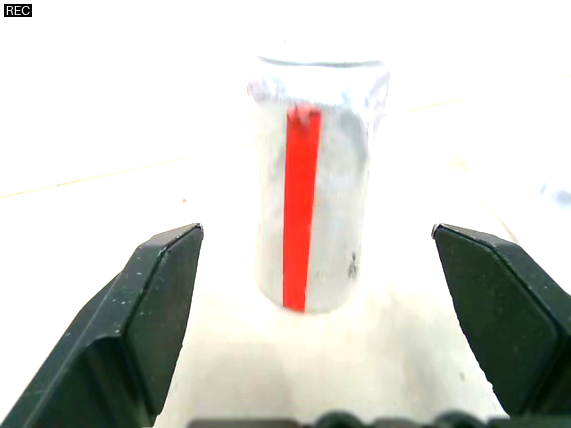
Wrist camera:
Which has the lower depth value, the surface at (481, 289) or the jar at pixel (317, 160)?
the surface at (481, 289)
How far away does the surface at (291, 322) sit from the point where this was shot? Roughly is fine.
about 167mm
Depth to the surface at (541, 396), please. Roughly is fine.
about 64mm
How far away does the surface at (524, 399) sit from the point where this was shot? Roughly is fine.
about 66mm
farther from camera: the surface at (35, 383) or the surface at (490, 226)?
the surface at (490, 226)
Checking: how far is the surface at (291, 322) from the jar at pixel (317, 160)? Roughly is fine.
about 85mm
